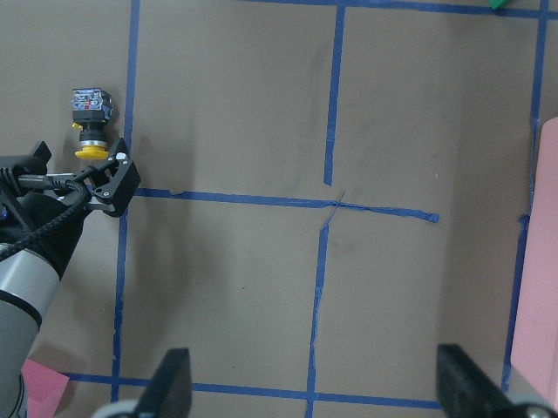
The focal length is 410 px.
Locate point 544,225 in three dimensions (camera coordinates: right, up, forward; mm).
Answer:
(292, -17, 446)

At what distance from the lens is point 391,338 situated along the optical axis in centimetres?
49.2

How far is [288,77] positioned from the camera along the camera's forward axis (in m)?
0.475

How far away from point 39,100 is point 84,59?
0.073 meters

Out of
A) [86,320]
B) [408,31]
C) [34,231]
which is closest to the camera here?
[34,231]

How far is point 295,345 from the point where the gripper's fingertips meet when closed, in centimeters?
35.2

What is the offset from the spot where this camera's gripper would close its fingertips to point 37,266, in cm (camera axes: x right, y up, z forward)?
(-20.5, 1.3, 16.1)

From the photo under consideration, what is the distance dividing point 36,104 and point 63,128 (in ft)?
0.141

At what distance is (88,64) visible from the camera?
0.480 m

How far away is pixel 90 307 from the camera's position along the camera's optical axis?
1.636 ft

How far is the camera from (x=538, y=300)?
44.1cm

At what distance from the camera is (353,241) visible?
486 millimetres

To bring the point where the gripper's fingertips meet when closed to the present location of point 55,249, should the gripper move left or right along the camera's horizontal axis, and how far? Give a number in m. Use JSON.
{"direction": "left", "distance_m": 0.202}

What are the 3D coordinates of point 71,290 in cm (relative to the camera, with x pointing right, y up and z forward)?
(-25.6, -9.9, 49.8)

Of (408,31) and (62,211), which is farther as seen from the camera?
(408,31)

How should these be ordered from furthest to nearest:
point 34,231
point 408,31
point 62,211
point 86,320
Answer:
1. point 86,320
2. point 408,31
3. point 62,211
4. point 34,231

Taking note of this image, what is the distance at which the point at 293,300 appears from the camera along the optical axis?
19.37 inches

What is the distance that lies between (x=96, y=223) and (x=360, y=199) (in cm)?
32.0

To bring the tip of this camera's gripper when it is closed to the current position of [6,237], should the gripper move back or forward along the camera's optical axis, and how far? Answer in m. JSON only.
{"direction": "forward", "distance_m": 0.163}

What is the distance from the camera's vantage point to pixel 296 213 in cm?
48.5

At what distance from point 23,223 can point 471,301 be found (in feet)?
1.567

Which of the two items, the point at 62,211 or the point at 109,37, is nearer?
the point at 62,211

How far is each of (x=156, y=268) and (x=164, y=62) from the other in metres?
0.247

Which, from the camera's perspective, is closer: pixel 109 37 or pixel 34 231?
pixel 34 231

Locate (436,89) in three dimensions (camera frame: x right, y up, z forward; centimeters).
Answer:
(18.2, 14.2, 47.2)

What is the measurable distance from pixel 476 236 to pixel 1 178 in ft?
1.630

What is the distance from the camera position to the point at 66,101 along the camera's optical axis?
0.484 meters
